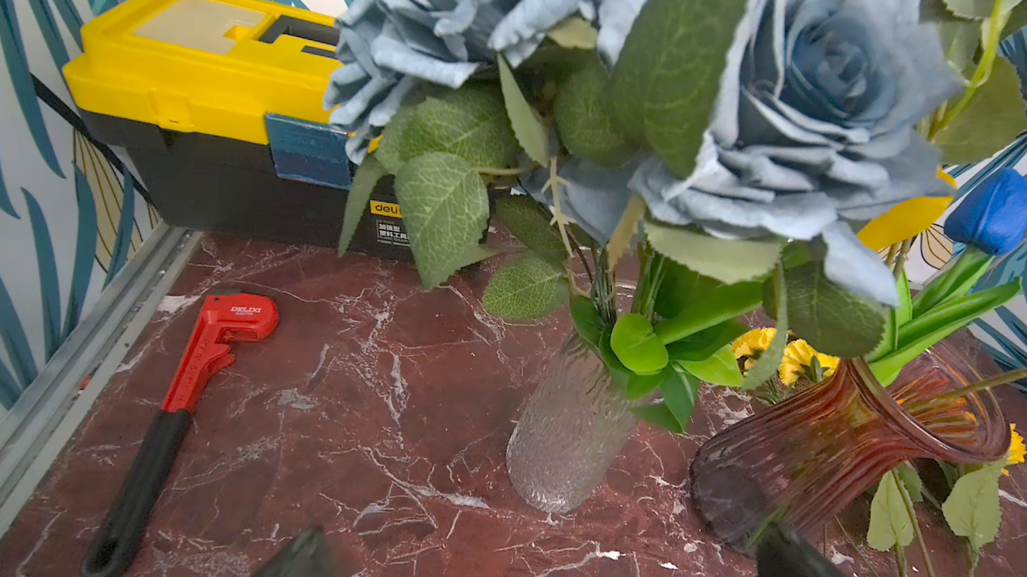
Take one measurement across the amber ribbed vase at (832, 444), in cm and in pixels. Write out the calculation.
Actual size ≈ 21.1 cm
Endpoints: (693, 501), (951, 397)
Size in the image = √((951 - 693)² + (501 - 397)²) = 278 px
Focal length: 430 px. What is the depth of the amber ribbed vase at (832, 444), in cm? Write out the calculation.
Depth = focal length × actual size / size in the image = 430 × 21.1 / 278 = 32.6 cm
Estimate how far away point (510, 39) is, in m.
0.11
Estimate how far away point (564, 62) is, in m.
0.12
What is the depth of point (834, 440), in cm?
29.5
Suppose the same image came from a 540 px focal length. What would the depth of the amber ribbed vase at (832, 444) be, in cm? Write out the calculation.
Depth = focal length × actual size / size in the image = 540 × 21.1 / 278 = 41.0 cm
